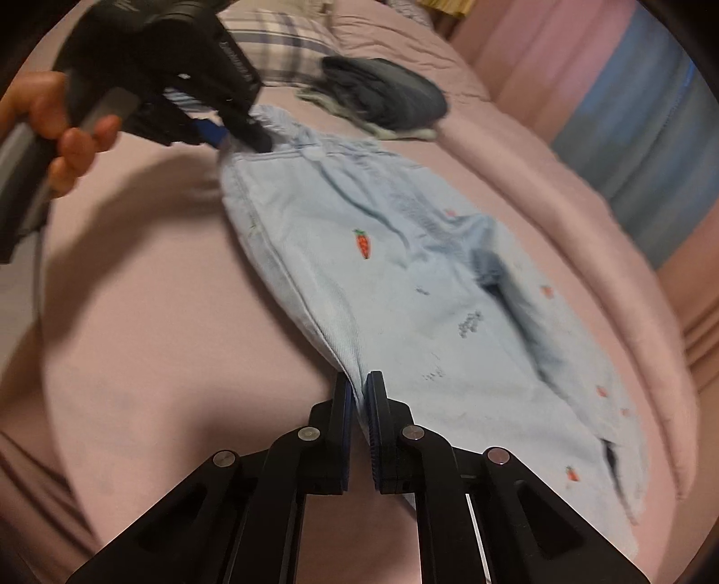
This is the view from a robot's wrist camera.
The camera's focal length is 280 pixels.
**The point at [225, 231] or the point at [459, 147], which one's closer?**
the point at [225, 231]

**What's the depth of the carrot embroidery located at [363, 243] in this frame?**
0.19 metres

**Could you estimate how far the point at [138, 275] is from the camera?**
0.13 metres

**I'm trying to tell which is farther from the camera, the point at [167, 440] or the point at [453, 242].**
the point at [453, 242]

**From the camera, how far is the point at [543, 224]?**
0.42 metres

